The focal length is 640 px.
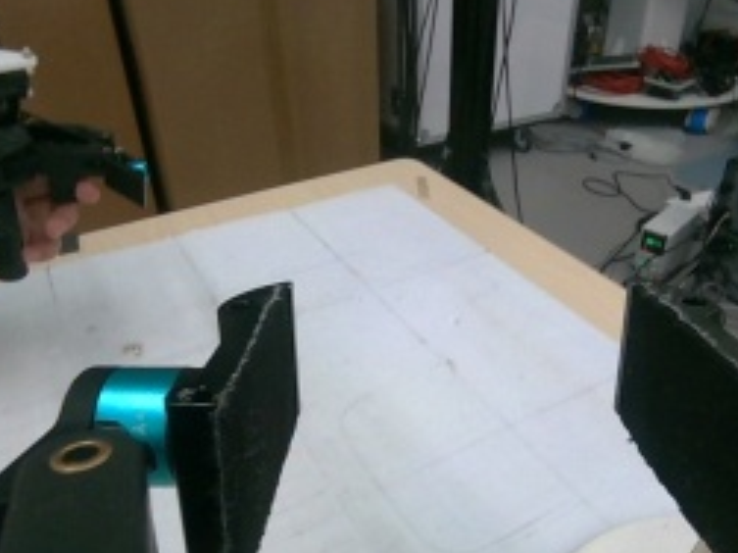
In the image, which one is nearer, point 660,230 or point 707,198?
point 660,230

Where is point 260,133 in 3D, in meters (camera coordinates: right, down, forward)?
(-0.343, -0.451, 2.063)

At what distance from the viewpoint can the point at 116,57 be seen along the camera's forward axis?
1843 mm

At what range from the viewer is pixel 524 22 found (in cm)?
251.1

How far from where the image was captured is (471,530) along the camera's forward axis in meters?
0.355

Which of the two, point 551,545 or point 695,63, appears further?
point 695,63

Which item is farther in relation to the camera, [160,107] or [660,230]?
[160,107]

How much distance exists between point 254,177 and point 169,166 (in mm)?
276

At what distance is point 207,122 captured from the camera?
196.3 centimetres

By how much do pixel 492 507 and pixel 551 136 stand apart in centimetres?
264.1

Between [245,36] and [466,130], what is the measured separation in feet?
2.533

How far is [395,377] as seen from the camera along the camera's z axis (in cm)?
47.3

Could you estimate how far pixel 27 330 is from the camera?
0.544 meters

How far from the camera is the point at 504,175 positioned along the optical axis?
8.133 ft

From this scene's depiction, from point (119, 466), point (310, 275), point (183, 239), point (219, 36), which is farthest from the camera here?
point (219, 36)

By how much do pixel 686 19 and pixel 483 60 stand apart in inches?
91.26

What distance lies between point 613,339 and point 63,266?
20.25 inches

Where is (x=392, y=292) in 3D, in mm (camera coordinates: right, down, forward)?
(21, 15, 571)

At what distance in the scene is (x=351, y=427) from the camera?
0.432 metres

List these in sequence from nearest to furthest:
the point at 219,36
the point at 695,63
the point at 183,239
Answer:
the point at 183,239 < the point at 219,36 < the point at 695,63

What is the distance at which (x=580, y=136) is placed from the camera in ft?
9.115

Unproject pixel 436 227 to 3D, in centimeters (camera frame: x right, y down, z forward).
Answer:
(7.2, -5.1, 67.4)

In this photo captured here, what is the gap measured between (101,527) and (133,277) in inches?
23.28
